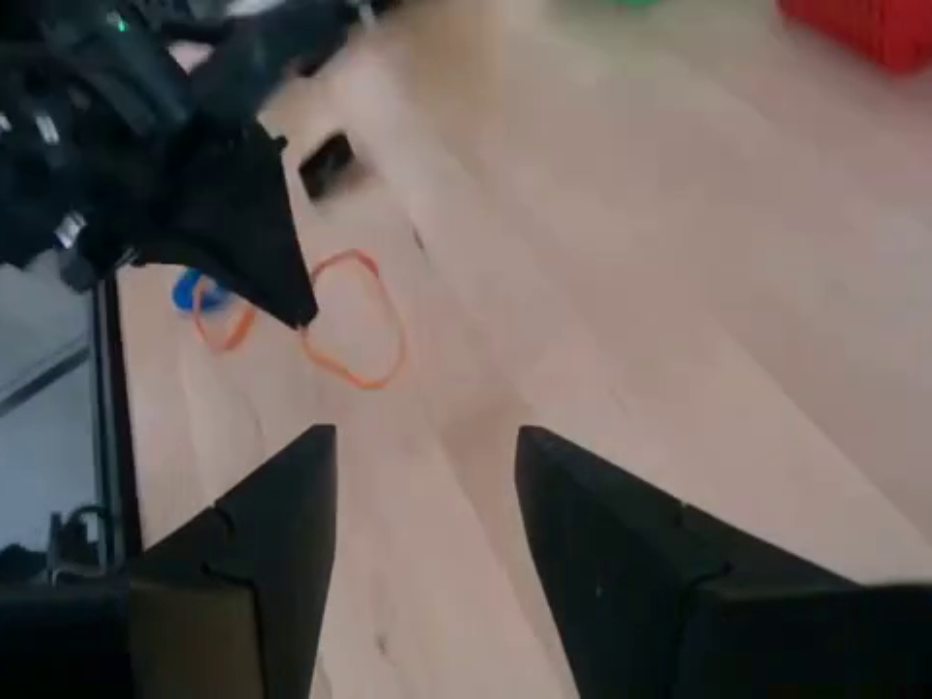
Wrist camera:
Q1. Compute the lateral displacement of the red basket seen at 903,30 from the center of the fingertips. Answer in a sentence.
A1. My estimate is 23.3 cm right.

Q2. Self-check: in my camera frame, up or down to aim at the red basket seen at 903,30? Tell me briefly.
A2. Up, toward the red basket seen at 903,30.

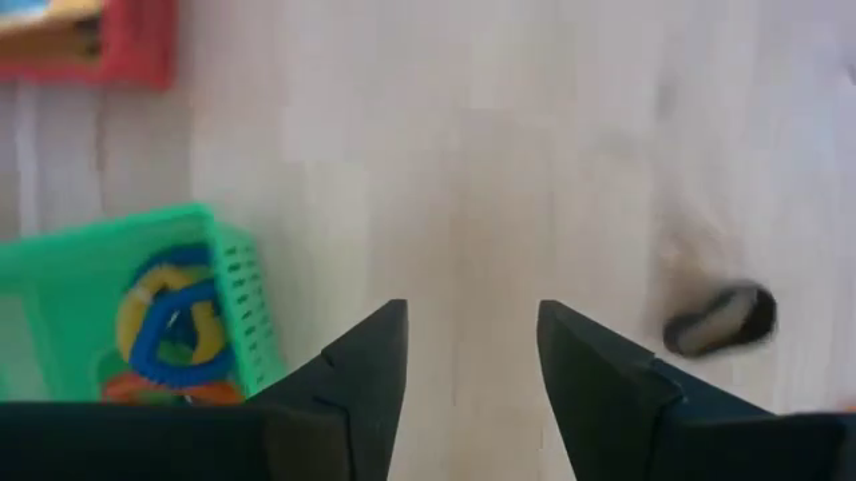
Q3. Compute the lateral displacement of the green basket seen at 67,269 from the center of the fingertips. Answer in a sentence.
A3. My estimate is 19.6 cm left.

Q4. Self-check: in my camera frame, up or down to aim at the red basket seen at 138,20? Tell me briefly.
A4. Up, toward the red basket seen at 138,20.

